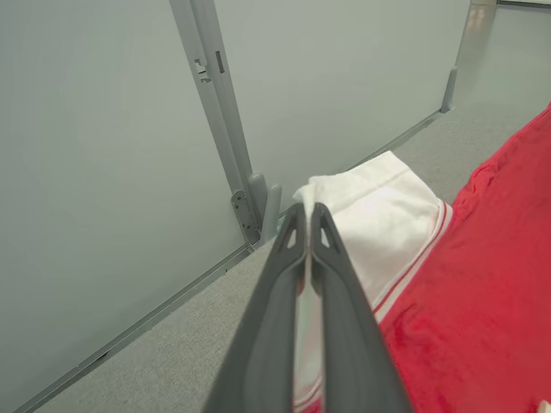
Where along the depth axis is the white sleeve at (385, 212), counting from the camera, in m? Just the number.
0.153

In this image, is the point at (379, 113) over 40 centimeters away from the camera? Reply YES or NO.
YES.

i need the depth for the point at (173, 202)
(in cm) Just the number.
52.5

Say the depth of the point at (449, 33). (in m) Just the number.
0.788

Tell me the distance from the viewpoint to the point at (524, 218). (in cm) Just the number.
29.1

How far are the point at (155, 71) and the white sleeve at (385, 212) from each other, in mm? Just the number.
400

